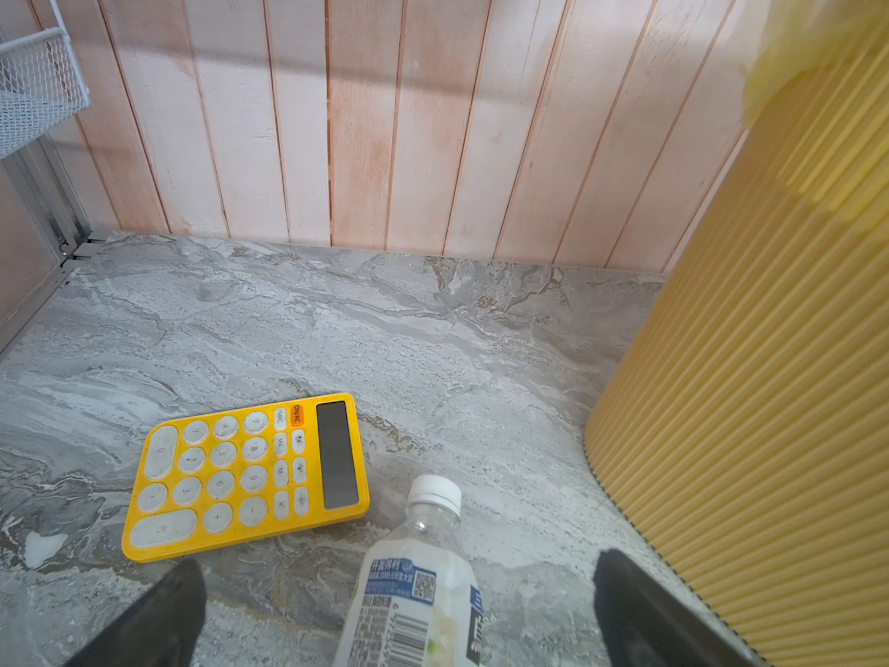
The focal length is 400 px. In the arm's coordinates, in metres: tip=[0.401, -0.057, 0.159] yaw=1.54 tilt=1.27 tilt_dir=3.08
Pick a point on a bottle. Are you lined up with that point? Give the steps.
Bottle: pixel (409, 646)
Going straight down, the gripper lands at: (381, 654)
Gap right in the image ≈ 0.011 m
Gap up in the image ≈ 0.002 m
Image right, in the arm's axes = (cos(yaw), sin(yaw)) = (cos(1.54), sin(1.54)) = (0.031, 1.000)
Image up, in the arm's axes = (-sin(yaw), cos(yaw)) = (-1.000, 0.031)
Move = gap right * image right + gap up * image up = 0.011 * (0.031, 1.000) + 0.002 * (-1.000, 0.031) = (-0.002, 0.011) m
New position = tip + move = (0.401, -0.057) + (-0.002, 0.011) = (0.399, -0.046) m
Length of the move = sqrt((-0.002)^2 + 0.011^2) = 0.011 m
Lined up (within 0.02 m)? 0.011 < 0.02, so yes
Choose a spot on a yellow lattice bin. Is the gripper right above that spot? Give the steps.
Yellow lattice bin: pixel (782, 437)
Going straight down, the gripper lands at: (381, 654)
Gap right in the image ≈ 0.164 m
Gap up in the image ≈ 0.062 m
Image right, in the arm's axes = (cos(yaw), sin(yaw)) = (cos(1.54), sin(1.54)) = (0.031, 1.000)
Image up, in the arm's axes = (-sin(yaw), cos(yaw)) = (-1.000, 0.031)
Move = gap right * image right + gap up * image up = 0.164 * (0.031, 1.000) + 0.062 * (-1.000, 0.031) = (-0.057, 0.166) m
New position = tip + move = (0.401, -0.057) + (-0.057, 0.166) = (0.344, 0.109) m
Length of the move = sqrt((-0.057)^2 + 0.166^2) = 0.176 m
Lined up (within 0.02 m)? 0.176 >= 0.02, so no
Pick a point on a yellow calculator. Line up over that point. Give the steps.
Yellow calculator: pixel (244, 475)
Going straight down, the gripper lands at: (381, 654)
Gap right in the image ≈ -0.085 m
Gap up in the image ≈ 0.091 m
Image right, in the arm's axes = (cos(yaw), sin(yaw)) = (cos(1.54), sin(1.54)) = (0.031, 1.000)
Image up, in the arm's axes = (-sin(yaw), cos(yaw)) = (-1.000, 0.031)
Move = gap right * image right + gap up * image up = -0.085 * (0.031, 1.000) + 0.091 * (-1.000, 0.031) = (-0.094, -0.082) m
New position = tip + move = (0.401, -0.057) + (-0.094, -0.082) = (0.307, -0.139) m
Length of the move = sqrt((-0.094)^2 + (-0.082)^2) = 0.125 m
Lined up already (within 0.02 m)? 0.125 >= 0.02, so no
